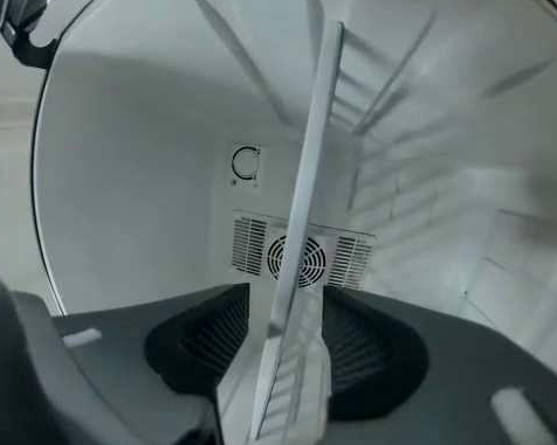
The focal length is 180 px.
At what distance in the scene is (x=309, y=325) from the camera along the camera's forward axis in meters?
0.27

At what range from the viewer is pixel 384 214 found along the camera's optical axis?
213 millimetres

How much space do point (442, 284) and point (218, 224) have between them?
369mm

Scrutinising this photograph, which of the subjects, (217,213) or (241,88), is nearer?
(241,88)

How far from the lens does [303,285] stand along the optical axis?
255 mm

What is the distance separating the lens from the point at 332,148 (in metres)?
0.21

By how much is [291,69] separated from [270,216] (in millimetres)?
183

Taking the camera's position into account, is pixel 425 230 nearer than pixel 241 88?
No

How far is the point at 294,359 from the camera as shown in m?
0.28

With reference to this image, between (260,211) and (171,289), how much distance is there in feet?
0.52

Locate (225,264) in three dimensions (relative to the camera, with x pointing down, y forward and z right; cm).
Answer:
(6.8, 27.8, -8.5)

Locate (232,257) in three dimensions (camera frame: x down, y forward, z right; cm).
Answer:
(5.5, 27.3, -7.2)

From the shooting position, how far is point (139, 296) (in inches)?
6.38

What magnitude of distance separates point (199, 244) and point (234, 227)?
5.7 centimetres

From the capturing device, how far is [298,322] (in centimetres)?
27.0

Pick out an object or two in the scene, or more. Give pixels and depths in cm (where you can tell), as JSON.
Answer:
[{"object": "clear shelf", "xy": [307, 176]}, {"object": "fan grille", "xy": [315, 261], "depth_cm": 24.4}]

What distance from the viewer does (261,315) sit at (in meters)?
0.28

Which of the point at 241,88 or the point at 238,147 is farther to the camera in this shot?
the point at 238,147
